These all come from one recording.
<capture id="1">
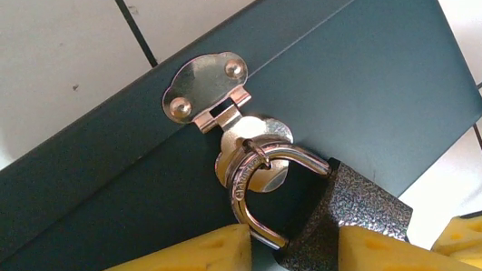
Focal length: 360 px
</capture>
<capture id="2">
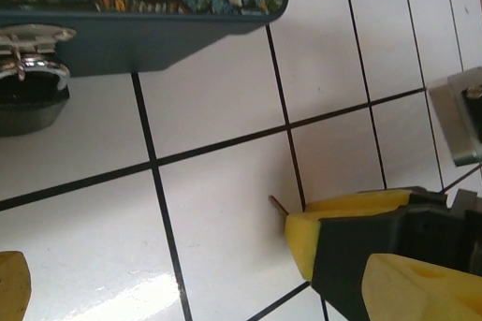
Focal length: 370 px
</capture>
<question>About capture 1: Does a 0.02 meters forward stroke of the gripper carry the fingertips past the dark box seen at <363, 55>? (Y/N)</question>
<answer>N</answer>
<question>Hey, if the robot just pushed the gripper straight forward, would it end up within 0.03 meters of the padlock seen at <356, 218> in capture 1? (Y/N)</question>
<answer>Y</answer>
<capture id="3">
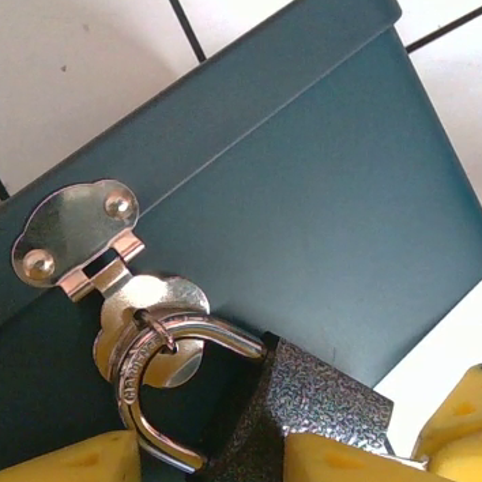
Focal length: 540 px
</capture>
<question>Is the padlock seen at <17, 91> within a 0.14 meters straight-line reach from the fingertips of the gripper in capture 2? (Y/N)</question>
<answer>Y</answer>
